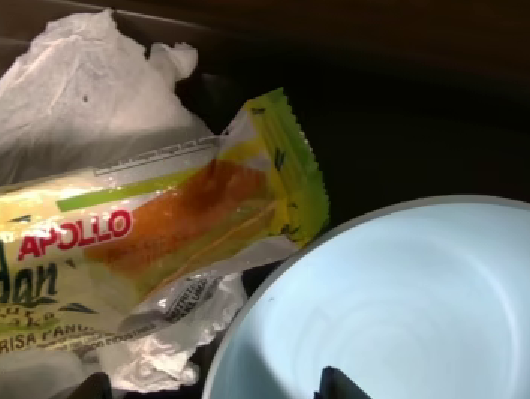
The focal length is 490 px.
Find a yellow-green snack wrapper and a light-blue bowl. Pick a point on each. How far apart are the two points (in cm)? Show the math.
Yellow-green snack wrapper: pixel (26, 266), depth ≈ 13.5 cm
Light-blue bowl: pixel (482, 311), depth ≈ 16.2 cm
Gap in the image plane ≈ 14.4 cm
Depth gap = 16.2 - 13.5 = 2.7 cm
Distance = √(gap in the image plane² + depth gap²) = √(14.4² + 2.7²) = 14.7 cm
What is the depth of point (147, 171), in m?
0.133
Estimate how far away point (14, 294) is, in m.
0.134
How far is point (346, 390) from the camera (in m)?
0.085
